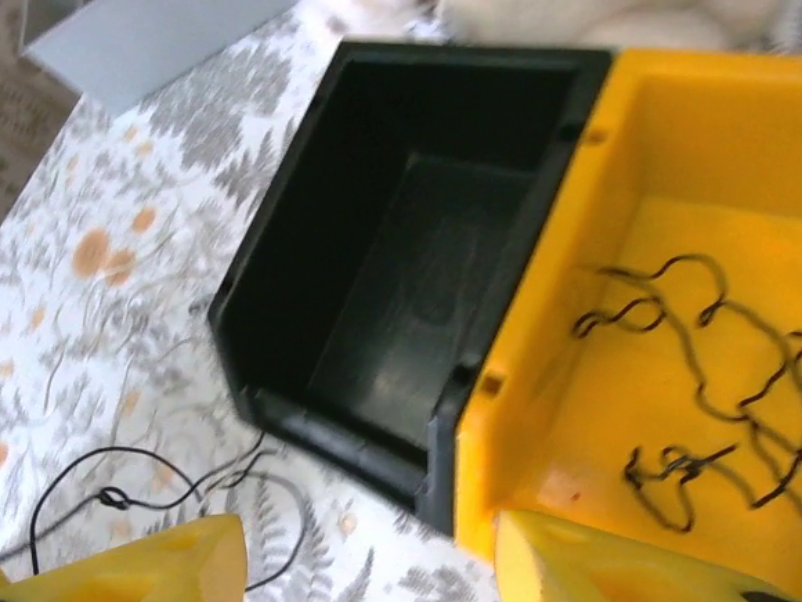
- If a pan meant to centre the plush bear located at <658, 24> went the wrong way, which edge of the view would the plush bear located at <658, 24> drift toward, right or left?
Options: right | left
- right
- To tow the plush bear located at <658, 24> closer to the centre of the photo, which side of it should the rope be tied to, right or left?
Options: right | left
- left
